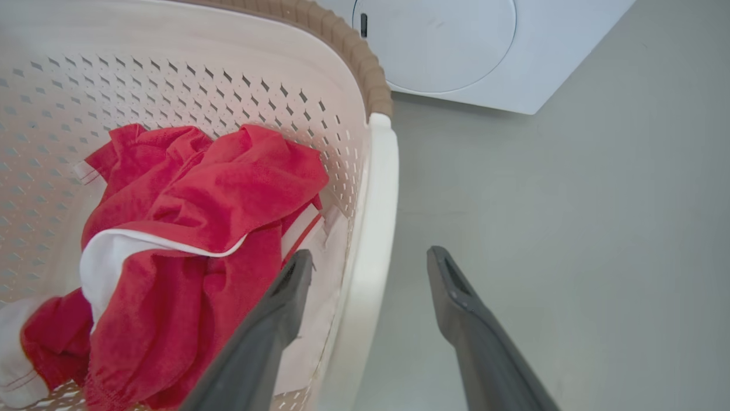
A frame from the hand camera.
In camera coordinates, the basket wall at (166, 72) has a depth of 18.0cm.
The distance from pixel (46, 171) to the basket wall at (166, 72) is 14.6cm.
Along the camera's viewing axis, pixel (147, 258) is 13.7cm out.
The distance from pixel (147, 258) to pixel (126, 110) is 14.3cm.
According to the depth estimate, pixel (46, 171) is 21.7cm from the camera.
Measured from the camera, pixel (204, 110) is 20.3cm away.
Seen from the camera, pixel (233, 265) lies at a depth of 15.1cm.
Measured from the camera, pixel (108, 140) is 23.2cm away.
